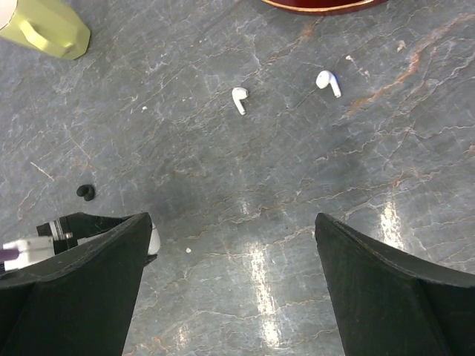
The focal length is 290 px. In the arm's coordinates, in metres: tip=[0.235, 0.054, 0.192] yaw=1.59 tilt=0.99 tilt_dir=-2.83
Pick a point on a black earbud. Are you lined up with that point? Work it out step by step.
Black earbud: pixel (86, 190)
Spot straight below the gripper: (301, 207)
Error right in the image: about -0.316 m
Error up in the image: about 0.023 m
Image right, in the arm's axes = (cos(yaw), sin(yaw)) = (cos(1.59), sin(1.59)) = (-0.019, 1.000)
Image up, in the arm's axes = (-sin(yaw), cos(yaw)) = (-1.000, -0.019)
Move = error right * image right + error up * image up = -0.316 * (-0.019, 1.000) + 0.023 * (-1.000, -0.019) = (-0.017, -0.316) m
Target = tip + move = (0.235, 0.054) + (-0.017, -0.316) = (0.218, -0.262) m
Distance to move = sqrt((-0.017)^2 + (-0.316)^2) = 0.316 m
Lined up (within 0.02 m)? 0.316 >= 0.02, so no
